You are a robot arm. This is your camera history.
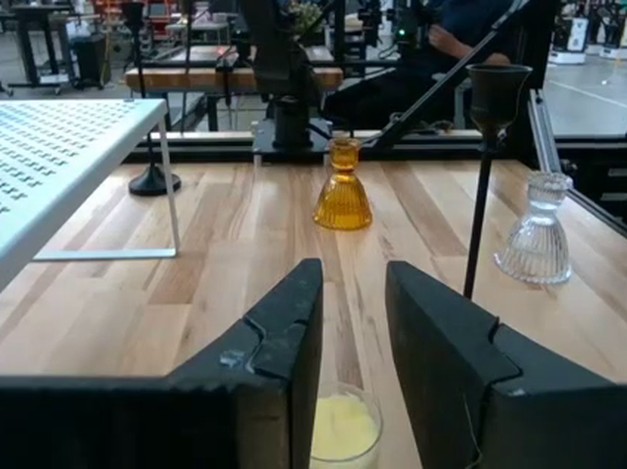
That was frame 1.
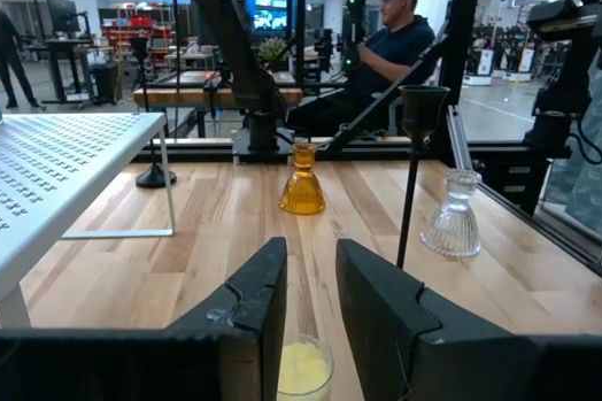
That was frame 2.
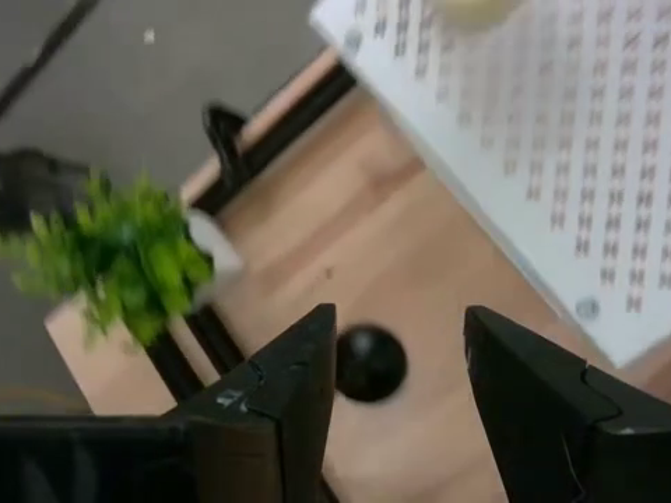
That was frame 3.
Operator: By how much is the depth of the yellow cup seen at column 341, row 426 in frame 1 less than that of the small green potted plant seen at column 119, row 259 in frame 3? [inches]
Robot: 2.0
